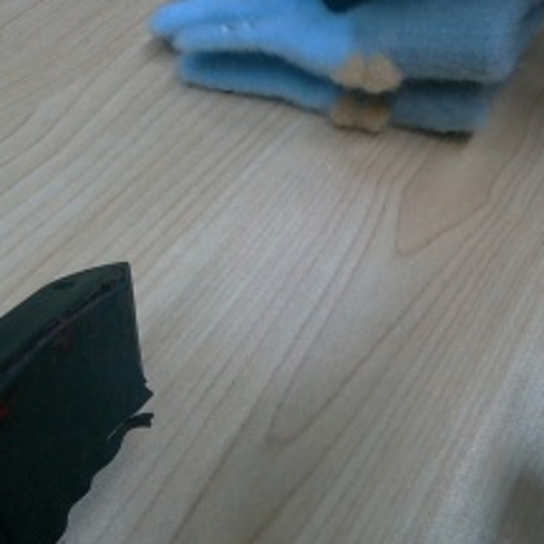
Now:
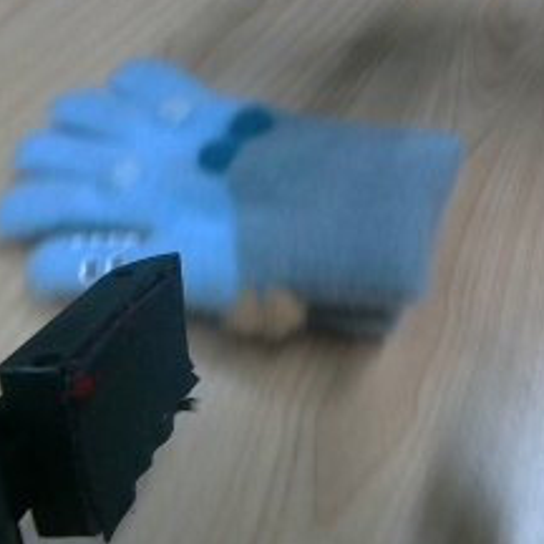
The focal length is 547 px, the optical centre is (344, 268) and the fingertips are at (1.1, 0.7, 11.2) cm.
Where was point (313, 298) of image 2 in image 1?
[411, 69]
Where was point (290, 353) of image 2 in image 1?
[387, 142]
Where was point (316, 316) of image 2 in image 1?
[411, 94]
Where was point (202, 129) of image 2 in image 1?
out of view
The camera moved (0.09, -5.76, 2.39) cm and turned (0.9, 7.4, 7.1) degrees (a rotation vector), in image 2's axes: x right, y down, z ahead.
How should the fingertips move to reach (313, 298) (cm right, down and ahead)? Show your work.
Match in image 1: (411, 69)
Lens distortion: small
Corrected for the turn = (411, 69) rotated by (-0.9, -7.4, -7.1) degrees = (316, 77)
Disparity in y = 77 − 298 = -221 px
Pixels from centre = 77 − 268 = -191 px
Depth = (focal length × move down − pixels from centre × move ahead) ÷ disparity = (547 × (-5.76) − (-191) × 2.39) ÷ (-221) = (-3150.72 − (-456.49)) ÷ (-221) = -2694.23 ÷ (-221) = 12.2 cm
Right of the camera = (x − centre x) × depth ÷ focal length = (313 − 344) × 12.2 ÷ 547 = -0.7 cm
Down from the camera = (y − centre y) × depth ÷ focal length = (298 − 268) × 12.2 ÷ 547 = 0.7 cm
From the fingertips = (right, down, depth) − fingertips = (-0.7, 0.7, 12.2) − (1.1, 0.7, 11.2) = (-1.8, 0.0, 1.0) cm
Is that point where the fingertips would close? maybe
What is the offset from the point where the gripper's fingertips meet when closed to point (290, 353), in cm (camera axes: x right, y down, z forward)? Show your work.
Match in image 1: (387, 142)
Lens distortion: small
Corrected for the turn = (387, 142) rotated by (-0.9, -7.4, -7.1) degrees = (301, 151)
Disparity in y = 151 − 353 = -202 px
Pixels from centre = 151 − 268 = -117 px
Depth = (focal length × move down − pixels from centre × move ahead) ÷ disparity = (547 × (-5.76) − (-117) × 2.39) ÷ (-202) = (-3150.72 − (-279.63)) ÷ (-202) = -2871.09 ÷ (-202) = 14.2 cm
Right of the camera = (x − centre x) × depth ÷ focal length = (290 − 344) × 14.2 ÷ 547 = -1.4 cm
Down from the camera = (y − centre y) × depth ÷ focal length = (353 − 268) × 14.2 ÷ 547 = 2.2 cm
From the fingertips = (right, down, depth) − fingertips = (-1.4, 2.2, 14.2) − (1.1, 0.7, 11.2) = (-2.5, 1.5, 3.0) cm
Is that point where the fingertips would close? no
